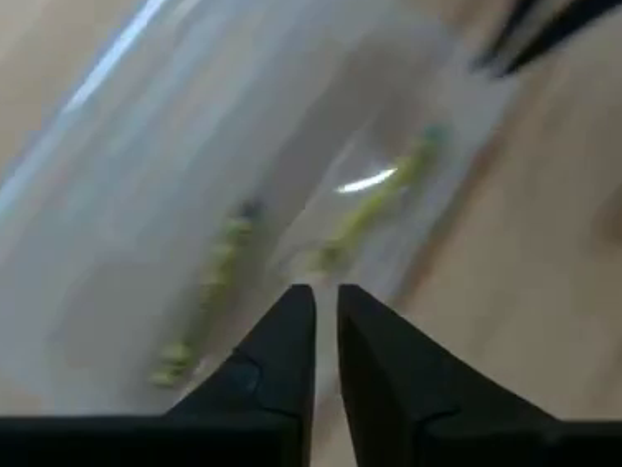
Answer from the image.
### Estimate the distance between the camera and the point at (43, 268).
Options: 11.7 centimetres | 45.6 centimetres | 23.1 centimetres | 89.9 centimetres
23.1 centimetres

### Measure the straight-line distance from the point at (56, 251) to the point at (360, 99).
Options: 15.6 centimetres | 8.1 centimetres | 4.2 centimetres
15.6 centimetres

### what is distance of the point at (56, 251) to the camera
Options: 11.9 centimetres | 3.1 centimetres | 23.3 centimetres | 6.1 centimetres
23.3 centimetres

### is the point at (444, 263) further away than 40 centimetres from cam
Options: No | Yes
No

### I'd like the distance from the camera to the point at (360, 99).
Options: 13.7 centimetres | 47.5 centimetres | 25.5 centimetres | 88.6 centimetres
25.5 centimetres

